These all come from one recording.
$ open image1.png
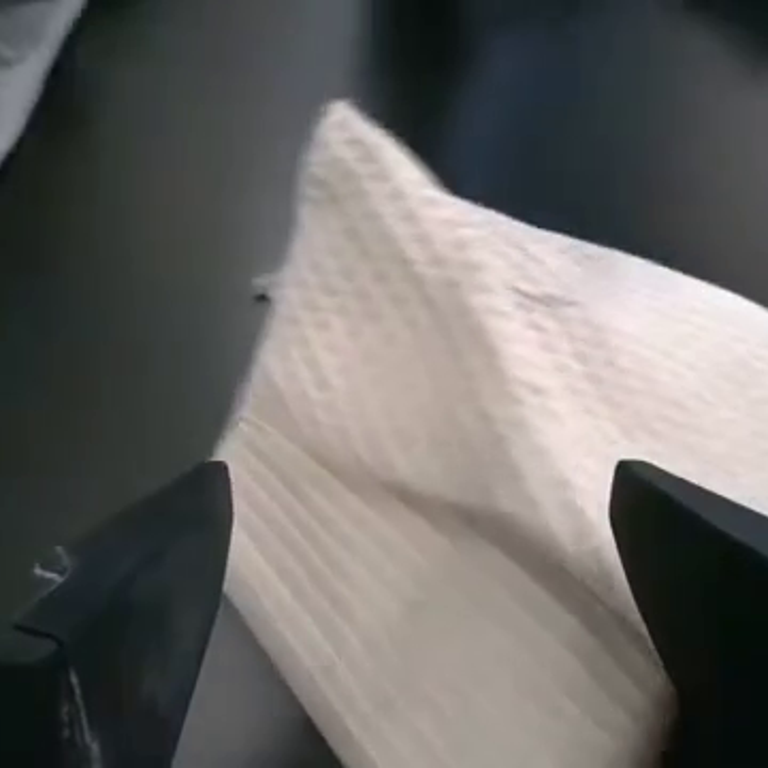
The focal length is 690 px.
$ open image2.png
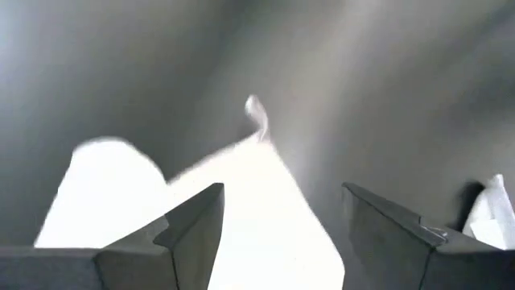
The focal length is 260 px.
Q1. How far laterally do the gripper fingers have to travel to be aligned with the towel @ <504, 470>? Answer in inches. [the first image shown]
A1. 1.1 inches right

